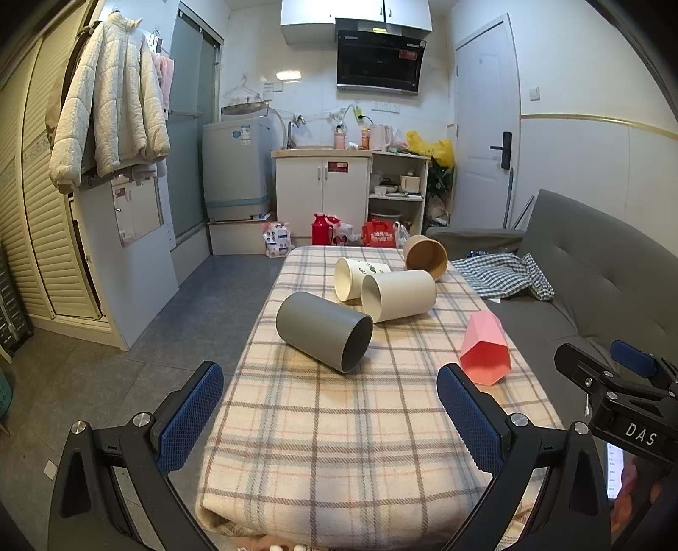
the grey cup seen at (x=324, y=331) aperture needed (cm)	6.8
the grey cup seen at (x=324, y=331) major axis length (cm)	11.9
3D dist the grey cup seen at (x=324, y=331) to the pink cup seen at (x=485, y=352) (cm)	18.7
